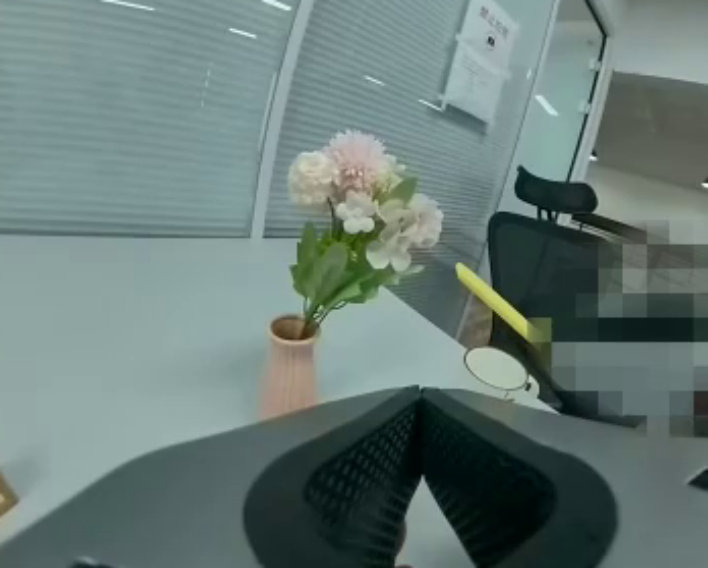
Distance from camera: which is greater, the spot at pixel (560,267) or the spot at pixel (239,208)?
the spot at pixel (560,267)
ok so the spot at pixel (326,275) and the spot at pixel (532,186), which one is further away from the camera in this shot
the spot at pixel (532,186)
